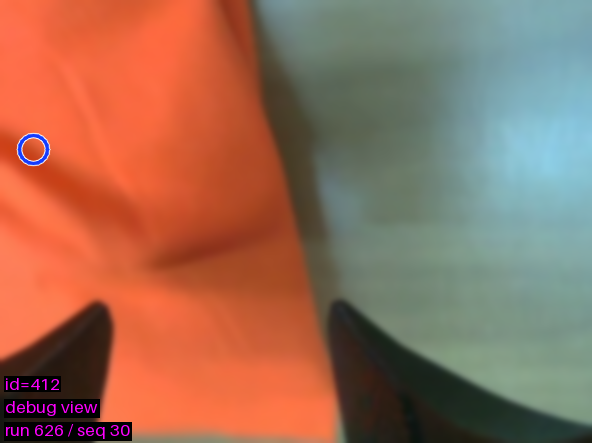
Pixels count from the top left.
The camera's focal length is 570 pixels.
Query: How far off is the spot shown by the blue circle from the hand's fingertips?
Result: 0.083 metres
